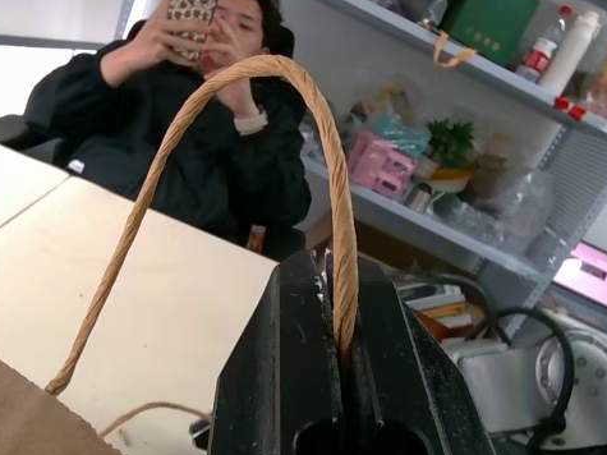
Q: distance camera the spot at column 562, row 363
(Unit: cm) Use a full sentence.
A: Relative to the camera, the spot at column 562, row 363 sits at a depth of 30 cm.
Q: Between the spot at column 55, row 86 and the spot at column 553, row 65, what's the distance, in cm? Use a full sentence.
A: A string stretched from the spot at column 55, row 86 to the spot at column 553, row 65 would measure 121 cm.
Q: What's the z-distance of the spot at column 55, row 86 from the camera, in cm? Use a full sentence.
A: The camera is separated from the spot at column 55, row 86 by 89 cm.
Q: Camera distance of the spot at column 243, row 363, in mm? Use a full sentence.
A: The spot at column 243, row 363 sits 65 mm from the camera.
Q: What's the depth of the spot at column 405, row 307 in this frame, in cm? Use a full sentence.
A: The z-distance from the camera to the spot at column 405, row 307 is 8 cm.
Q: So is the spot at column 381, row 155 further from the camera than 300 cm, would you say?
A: Nope
